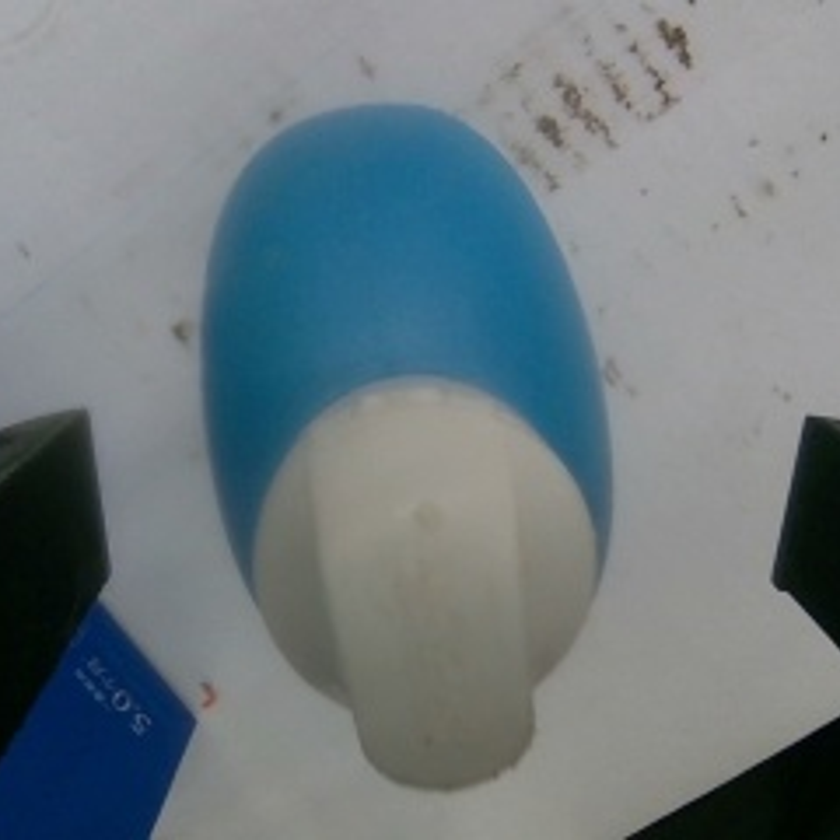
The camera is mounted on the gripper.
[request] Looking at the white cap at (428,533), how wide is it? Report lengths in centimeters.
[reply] Approximately 3.1 cm
